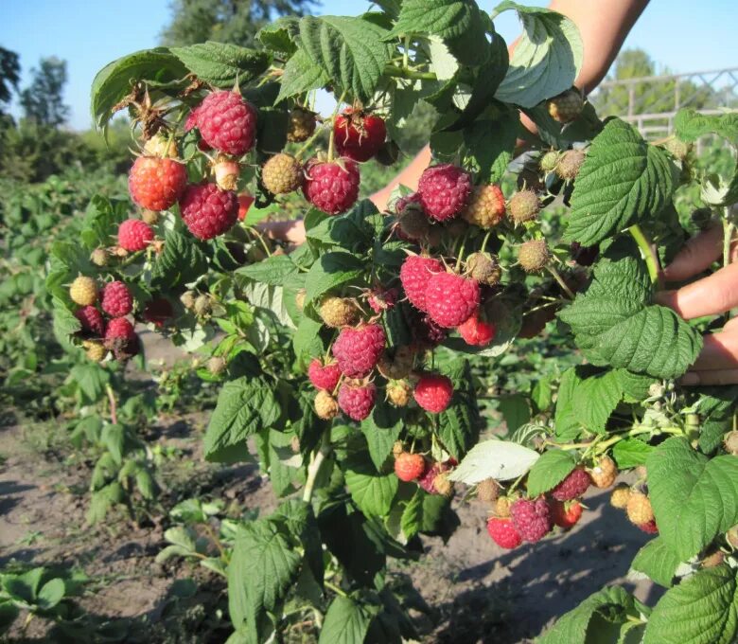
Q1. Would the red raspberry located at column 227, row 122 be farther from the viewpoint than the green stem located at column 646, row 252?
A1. no

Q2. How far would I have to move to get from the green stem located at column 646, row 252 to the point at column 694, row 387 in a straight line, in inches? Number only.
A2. 3.0

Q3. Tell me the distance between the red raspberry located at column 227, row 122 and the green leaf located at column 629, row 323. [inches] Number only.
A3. 7.3

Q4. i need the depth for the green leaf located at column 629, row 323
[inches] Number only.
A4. 17.4

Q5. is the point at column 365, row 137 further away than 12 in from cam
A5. yes

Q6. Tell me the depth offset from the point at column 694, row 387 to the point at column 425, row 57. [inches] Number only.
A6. -3.2

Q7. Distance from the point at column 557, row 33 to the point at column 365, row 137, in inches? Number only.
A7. 3.4

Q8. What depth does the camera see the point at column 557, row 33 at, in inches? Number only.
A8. 16.8

